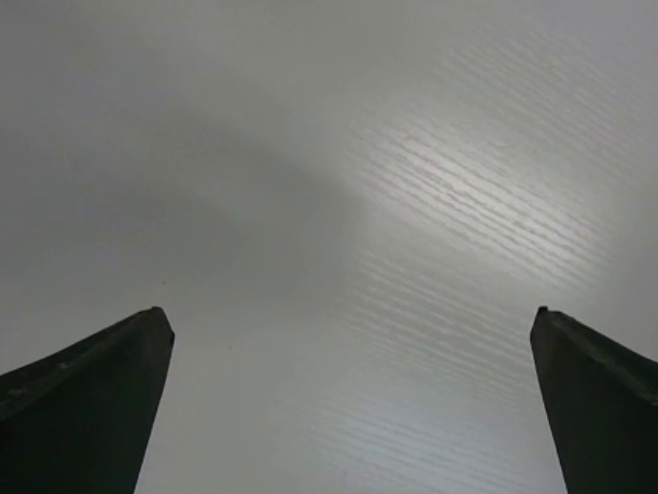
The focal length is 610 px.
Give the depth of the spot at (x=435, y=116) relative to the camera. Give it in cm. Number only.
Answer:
26.2
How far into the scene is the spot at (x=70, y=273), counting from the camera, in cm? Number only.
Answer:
26.3
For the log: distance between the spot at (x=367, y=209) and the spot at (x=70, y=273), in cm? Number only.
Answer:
12.7
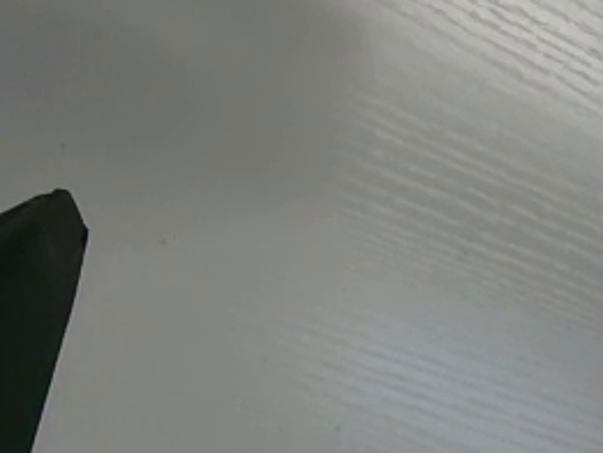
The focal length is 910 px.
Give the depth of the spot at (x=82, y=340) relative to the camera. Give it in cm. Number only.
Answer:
28.4
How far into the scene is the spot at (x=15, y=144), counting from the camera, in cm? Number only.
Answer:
26.2
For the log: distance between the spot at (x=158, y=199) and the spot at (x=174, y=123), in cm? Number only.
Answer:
2.3
